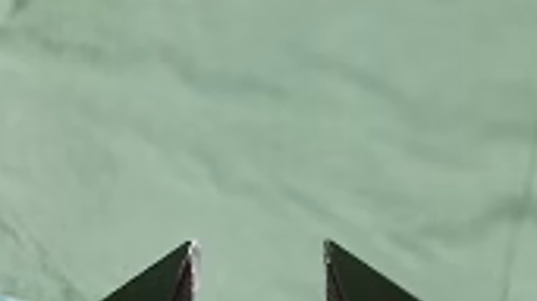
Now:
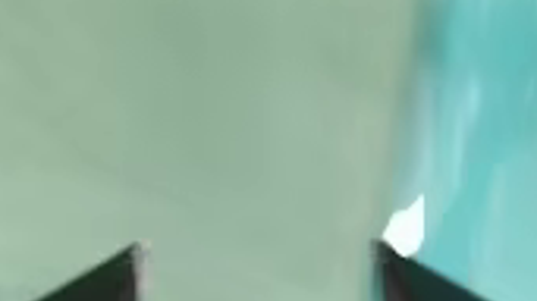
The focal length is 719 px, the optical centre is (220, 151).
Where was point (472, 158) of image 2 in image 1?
out of view
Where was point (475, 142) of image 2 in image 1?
out of view
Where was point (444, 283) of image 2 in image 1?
on the gripper
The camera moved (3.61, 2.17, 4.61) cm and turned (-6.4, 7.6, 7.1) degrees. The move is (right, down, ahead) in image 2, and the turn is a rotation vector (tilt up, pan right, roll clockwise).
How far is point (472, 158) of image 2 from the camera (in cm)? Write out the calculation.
In image 1: out of view, so can't triangulate
Depth by eye ≈ 29.5 cm
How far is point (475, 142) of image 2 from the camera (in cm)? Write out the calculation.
In image 1: out of view, so can't triangulate
Depth by eye ≈ 29.2 cm
